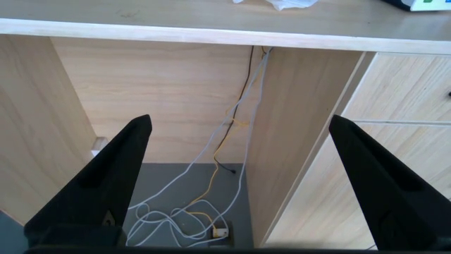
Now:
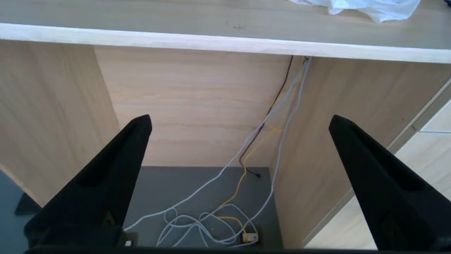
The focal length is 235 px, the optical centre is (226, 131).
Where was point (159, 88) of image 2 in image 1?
[124, 84]
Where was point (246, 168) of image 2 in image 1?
[220, 165]
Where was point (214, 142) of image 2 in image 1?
[186, 138]
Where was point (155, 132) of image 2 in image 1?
hidden
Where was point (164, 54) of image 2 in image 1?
[124, 49]
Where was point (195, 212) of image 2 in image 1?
[167, 207]
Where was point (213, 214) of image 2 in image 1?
[185, 209]
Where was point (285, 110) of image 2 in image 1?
[252, 105]
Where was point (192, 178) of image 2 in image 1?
[167, 174]
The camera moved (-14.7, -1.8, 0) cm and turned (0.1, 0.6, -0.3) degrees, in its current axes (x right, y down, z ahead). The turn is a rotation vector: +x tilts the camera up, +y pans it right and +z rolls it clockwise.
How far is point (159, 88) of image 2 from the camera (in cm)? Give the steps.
In image 1: (124, 84)
Lens distortion: small
Corrected for the turn = (124, 84) rotated by (-0.1, -0.6, 0.3) degrees = (121, 84)
Disparity in x = 121 − 159 = -38 px
Pixels from centre = 121 − 226 = -105 px
Depth = (focal length × move right − pixels from centre × move ahead) / disparity = (235 × (-14.7) − (-105) × 0) / (-38) = (-3454.5 − 0) / (-38) = -3454.5 / (-38) = 90.9 cm
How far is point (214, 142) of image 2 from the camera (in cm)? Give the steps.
In image 1: (186, 138)
Lens distortion: small
Corrected for the turn = (186, 138) rotated by (-0.1, -0.6, 0.3) degrees = (183, 138)
Disparity in x = 183 − 214 = -31 px
Pixels from centre = 183 − 226 = -43 px
Depth = (focal length × move right − pixels from centre × move ahead) / disparity = (235 × (-14.7) − (-43) × 0) / (-31) = (-3454.5 − 0) / (-31) = -3454.5 / (-31) = 111.4 cm
